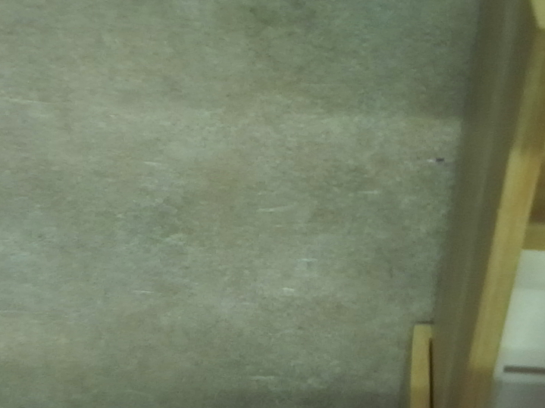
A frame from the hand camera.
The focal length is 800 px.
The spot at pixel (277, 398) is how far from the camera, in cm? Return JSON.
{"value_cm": 32.5}
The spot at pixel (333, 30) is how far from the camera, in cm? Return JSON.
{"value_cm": 21.2}
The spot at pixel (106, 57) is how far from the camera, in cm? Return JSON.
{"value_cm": 22.8}
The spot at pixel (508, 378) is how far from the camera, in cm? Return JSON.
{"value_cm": 21.8}
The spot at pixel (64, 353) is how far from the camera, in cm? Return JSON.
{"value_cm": 31.9}
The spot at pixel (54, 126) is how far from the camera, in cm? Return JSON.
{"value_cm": 24.6}
